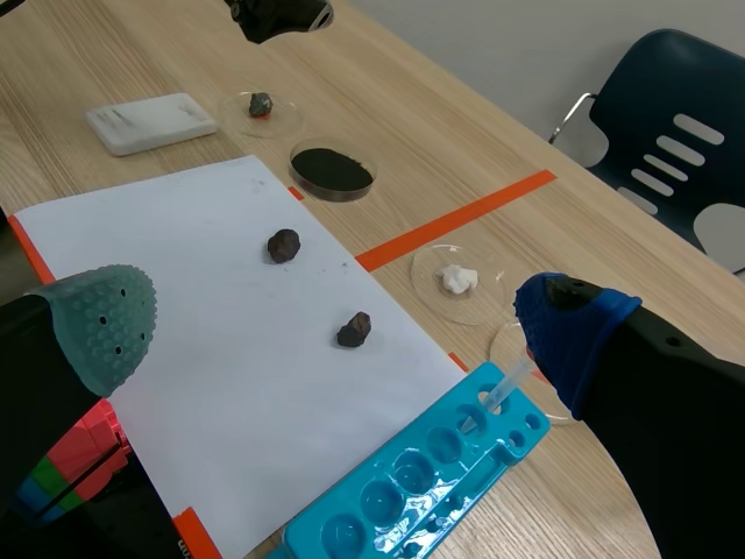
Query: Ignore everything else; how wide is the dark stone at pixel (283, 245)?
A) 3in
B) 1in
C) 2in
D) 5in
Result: B
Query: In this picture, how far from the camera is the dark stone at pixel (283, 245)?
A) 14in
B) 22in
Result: A
